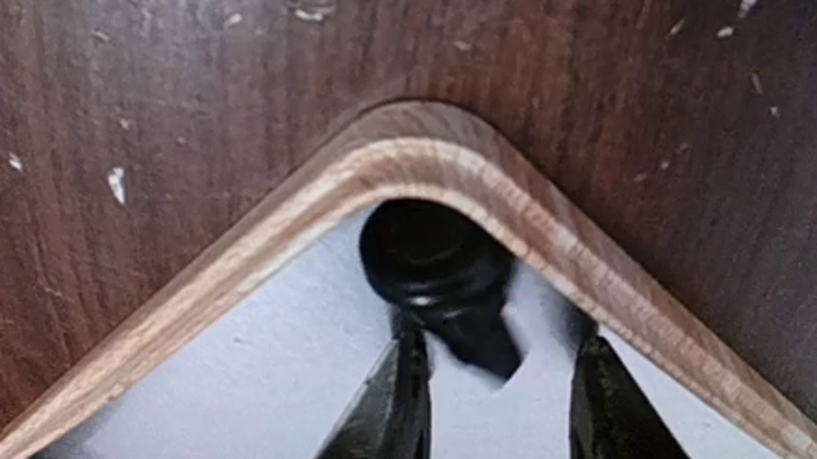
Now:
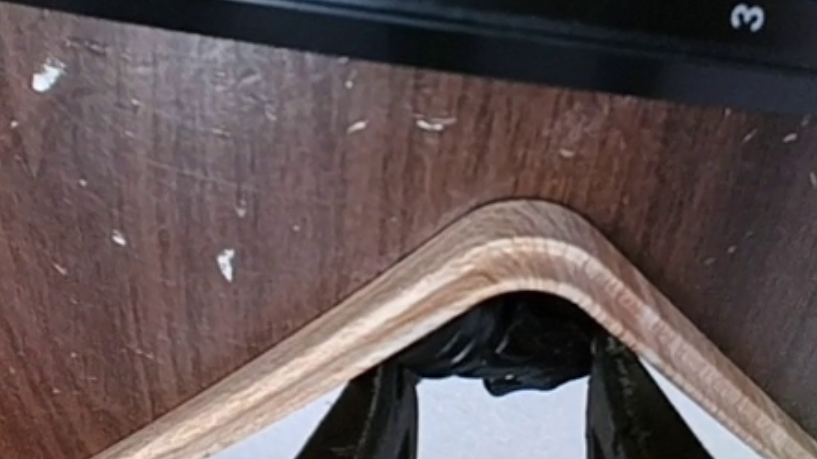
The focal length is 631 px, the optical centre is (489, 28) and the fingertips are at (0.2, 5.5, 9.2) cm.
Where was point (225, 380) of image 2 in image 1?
[130, 316]
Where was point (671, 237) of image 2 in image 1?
[592, 149]
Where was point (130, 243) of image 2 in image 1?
[26, 166]
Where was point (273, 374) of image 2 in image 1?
[166, 305]
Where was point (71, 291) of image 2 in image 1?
out of view
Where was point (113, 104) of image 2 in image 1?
[0, 14]
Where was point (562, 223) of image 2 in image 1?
[457, 124]
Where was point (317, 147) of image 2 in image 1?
[194, 45]
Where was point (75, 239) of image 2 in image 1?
out of view
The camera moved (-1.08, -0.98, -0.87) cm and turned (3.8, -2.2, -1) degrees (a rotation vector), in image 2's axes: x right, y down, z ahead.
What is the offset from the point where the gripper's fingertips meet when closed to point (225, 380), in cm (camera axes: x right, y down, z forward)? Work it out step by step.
Match in image 1: (130, 316)
Lens distortion: too large to triangulate
Depth by eye ≈ 9.5 cm
Right of the camera ≈ -4.8 cm
Down from the camera ≈ 6.4 cm
Offset = (right, down, depth) - fingertips = (-4.8, 6.4, 9.5) - (0.2, 5.5, 9.2) = (-5.0, 0.9, 0.3) cm
Between the fingers? maybe
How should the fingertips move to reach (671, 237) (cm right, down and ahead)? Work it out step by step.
Match in image 1: (592, 149)
Lens distortion: too large to triangulate
Depth by eye ≈ 8.6 cm
Right of the camera ≈ 2.7 cm
Down from the camera ≈ 3.1 cm
Offset = (right, down, depth) - fingertips = (2.7, 3.1, 8.6) - (0.2, 5.5, 9.2) = (2.5, -2.4, -0.6) cm
Between the fingers? no
